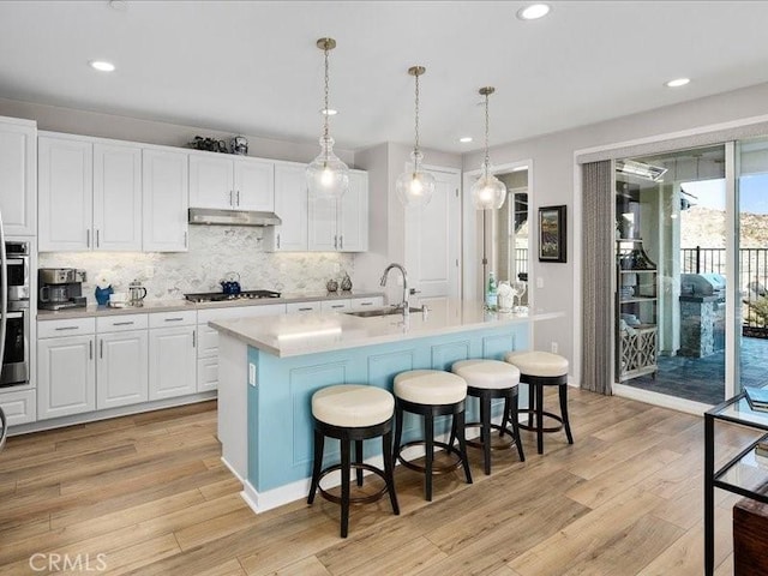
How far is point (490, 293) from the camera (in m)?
3.81
